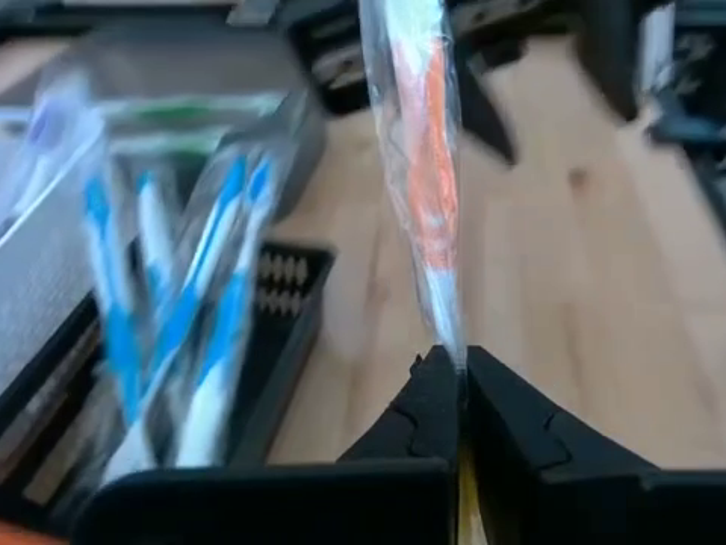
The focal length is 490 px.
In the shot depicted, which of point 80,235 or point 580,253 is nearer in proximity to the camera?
point 80,235

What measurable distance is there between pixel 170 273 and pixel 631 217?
29.4cm

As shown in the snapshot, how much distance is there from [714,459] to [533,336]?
0.10 metres

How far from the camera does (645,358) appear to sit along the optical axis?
0.25 m

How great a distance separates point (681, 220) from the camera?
31.7 cm

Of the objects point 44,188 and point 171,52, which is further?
point 171,52

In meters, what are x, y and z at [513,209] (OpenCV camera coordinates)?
(0.108, -0.045, 0.341)

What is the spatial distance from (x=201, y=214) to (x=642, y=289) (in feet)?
0.85

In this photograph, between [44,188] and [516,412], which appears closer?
[516,412]

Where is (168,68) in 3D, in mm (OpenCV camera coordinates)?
(-162, -171, 429)

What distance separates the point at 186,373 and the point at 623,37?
0.752 feet

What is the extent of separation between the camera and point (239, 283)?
246mm

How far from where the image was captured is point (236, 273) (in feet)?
0.82

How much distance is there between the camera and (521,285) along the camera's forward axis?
0.29 m

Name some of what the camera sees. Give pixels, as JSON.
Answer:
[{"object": "toothbrush", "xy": [433, 197]}]

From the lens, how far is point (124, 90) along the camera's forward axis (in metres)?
0.43

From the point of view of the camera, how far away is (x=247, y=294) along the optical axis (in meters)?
0.24

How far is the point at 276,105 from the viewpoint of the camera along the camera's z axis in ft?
1.34
